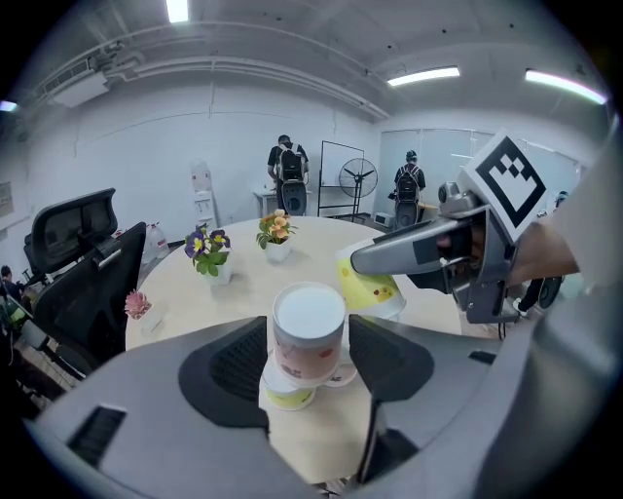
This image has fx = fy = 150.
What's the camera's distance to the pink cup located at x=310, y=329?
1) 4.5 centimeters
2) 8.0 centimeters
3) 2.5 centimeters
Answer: 2)
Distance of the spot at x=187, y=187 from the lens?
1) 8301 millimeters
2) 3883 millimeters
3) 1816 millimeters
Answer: 3)
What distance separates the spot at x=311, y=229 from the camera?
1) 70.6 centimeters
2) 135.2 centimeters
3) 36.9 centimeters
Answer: 1)
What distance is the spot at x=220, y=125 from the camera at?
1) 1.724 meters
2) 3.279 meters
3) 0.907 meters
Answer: 1)
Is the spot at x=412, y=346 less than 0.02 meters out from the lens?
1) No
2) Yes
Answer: 1)
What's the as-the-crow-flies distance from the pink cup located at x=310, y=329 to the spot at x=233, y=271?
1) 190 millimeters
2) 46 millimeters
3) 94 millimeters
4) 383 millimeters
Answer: 4)
